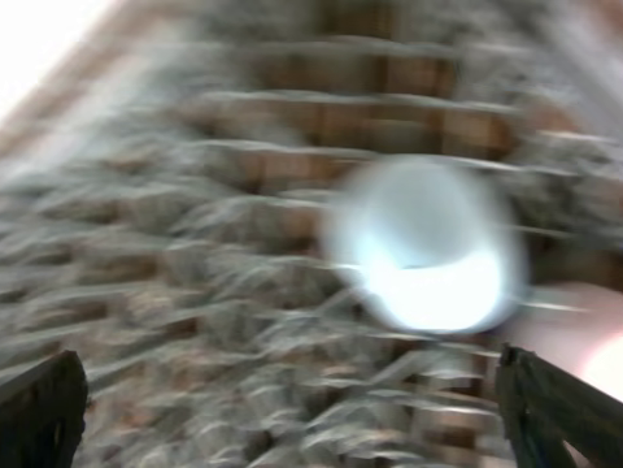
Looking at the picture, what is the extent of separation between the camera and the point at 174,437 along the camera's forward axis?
1.022 ft

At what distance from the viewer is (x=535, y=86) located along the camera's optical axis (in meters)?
0.27

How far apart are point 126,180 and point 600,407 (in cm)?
30.1

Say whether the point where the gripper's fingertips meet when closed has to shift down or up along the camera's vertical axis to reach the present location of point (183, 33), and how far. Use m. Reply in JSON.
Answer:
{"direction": "up", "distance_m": 0.161}

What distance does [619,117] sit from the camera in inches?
9.93

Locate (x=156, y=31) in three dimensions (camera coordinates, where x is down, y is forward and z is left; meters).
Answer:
(-0.127, 0.257, 0.098)

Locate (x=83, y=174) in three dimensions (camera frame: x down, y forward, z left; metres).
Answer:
(-0.043, 0.293, 0.165)

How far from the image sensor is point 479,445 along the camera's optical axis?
10.63 inches

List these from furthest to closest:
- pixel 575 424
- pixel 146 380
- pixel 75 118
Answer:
pixel 146 380 > pixel 75 118 > pixel 575 424

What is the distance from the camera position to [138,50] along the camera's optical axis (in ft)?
0.86

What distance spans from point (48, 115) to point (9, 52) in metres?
0.07

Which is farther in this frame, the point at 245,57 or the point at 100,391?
the point at 100,391

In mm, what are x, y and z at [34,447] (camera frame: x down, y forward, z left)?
(42, 79, 55)

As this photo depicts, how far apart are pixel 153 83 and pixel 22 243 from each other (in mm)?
169

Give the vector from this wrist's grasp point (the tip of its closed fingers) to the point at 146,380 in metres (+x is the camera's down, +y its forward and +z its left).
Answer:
(0.078, 0.220, 0.121)

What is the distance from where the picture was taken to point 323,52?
279mm

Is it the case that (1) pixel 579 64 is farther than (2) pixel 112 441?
No

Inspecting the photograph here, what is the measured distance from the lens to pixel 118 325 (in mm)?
318

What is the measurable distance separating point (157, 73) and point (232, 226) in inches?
4.51

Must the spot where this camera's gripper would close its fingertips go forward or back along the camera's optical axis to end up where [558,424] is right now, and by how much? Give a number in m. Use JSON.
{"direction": "back", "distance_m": 0.021}

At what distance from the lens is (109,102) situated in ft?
0.91

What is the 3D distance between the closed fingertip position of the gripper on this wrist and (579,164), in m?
0.25

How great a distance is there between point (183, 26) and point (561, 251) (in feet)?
0.89

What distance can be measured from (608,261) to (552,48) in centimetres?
13.1

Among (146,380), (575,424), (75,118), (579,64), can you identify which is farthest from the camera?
(146,380)

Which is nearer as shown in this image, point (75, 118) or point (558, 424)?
point (558, 424)

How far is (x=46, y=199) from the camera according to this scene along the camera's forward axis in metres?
0.30
